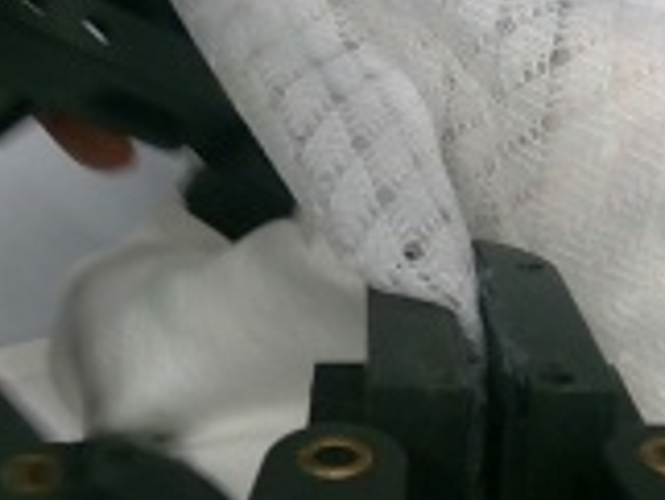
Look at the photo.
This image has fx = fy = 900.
Subtracting the depth of point [357, 175] from that of point [64, 212] gives 6 in.
The straight-line distance between point [64, 212] and point [402, 192] is 7 in.
From the camera's viewpoint, the closer of point [163, 113] and point [402, 192] is point [402, 192].
In this image, the depth of point [179, 105] is roughly 6 in.
The range from the camera to point [510, 390] is 3 in.
Point [324, 92] appears at a camera distance of 4 in.
